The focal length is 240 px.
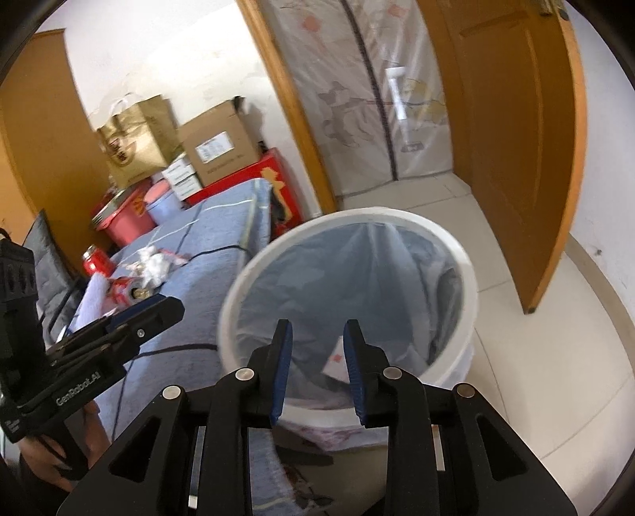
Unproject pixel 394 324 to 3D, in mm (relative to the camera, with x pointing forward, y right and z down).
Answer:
(323, 110, 80)

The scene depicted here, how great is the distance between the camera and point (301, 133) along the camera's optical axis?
0.895 metres

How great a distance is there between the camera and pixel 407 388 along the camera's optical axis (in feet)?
0.217

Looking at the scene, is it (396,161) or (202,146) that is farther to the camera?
(396,161)

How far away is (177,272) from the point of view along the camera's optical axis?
338mm

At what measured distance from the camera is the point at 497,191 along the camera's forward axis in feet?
2.360

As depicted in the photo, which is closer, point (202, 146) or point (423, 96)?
point (202, 146)

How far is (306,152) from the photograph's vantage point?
0.953 metres

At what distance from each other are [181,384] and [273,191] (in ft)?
1.497

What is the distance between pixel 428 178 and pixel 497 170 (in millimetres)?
642

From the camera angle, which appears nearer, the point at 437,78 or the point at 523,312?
the point at 523,312

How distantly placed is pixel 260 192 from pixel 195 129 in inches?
19.87

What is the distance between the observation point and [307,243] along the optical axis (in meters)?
0.307

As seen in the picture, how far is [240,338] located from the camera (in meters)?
0.227

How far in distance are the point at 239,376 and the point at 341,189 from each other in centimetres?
141.5

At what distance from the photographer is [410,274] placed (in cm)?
27.8

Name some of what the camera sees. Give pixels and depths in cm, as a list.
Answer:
- bin [469, 278]: 16.8 cm
- white scrap [335, 357]: 27.0 cm

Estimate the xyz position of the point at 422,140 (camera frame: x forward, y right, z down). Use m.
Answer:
(1.153, 0.606, -0.717)
